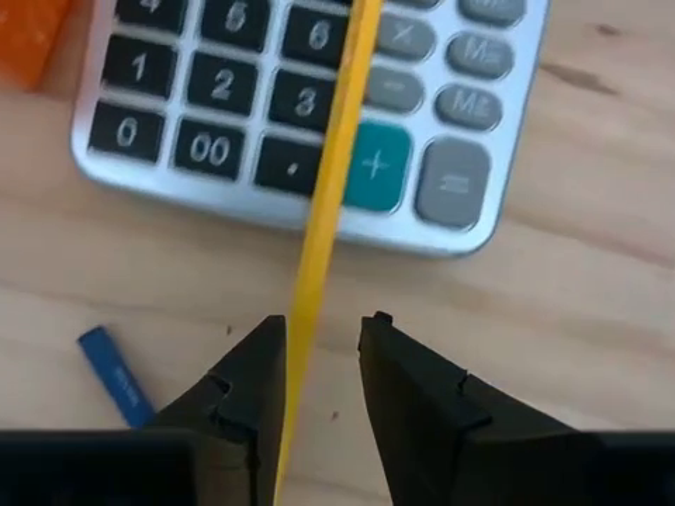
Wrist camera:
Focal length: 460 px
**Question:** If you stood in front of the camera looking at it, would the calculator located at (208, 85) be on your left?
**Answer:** no

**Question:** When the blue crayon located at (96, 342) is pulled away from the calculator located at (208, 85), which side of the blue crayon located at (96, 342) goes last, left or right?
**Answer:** right

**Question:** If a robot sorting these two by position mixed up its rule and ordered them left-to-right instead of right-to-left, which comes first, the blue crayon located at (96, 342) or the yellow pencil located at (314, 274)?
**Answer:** the blue crayon

